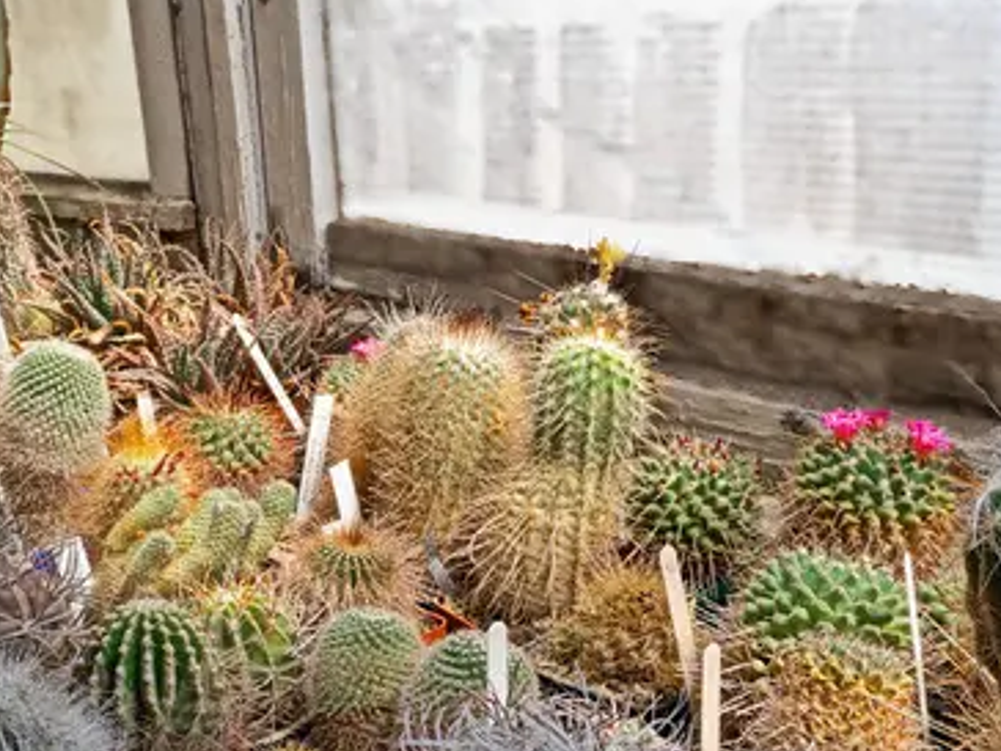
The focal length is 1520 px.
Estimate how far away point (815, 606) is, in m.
0.81
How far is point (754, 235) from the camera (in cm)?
109.6
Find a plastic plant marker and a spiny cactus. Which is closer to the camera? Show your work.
Plastic plant marker: pixel (680, 617), depth ≈ 83.1 cm
Spiny cactus: pixel (438, 425), depth ≈ 101.7 cm
Compare the depths: 83.1 < 101.7
Closer: plastic plant marker
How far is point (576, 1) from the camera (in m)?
1.15
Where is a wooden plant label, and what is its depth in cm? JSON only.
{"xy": [917, 642], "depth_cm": 79.6}
